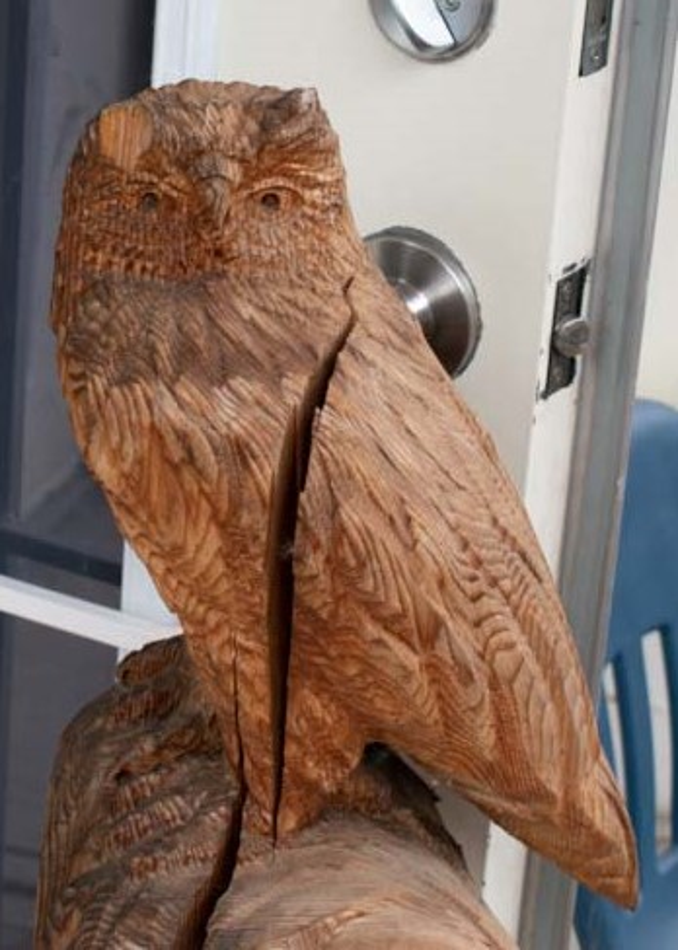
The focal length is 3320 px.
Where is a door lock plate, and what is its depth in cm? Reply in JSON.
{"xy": [567, 329], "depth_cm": 149.7}
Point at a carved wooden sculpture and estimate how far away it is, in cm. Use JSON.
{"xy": [310, 479], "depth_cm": 125.8}
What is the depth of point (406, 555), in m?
1.27
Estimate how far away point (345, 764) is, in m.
1.34
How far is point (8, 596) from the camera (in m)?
1.80
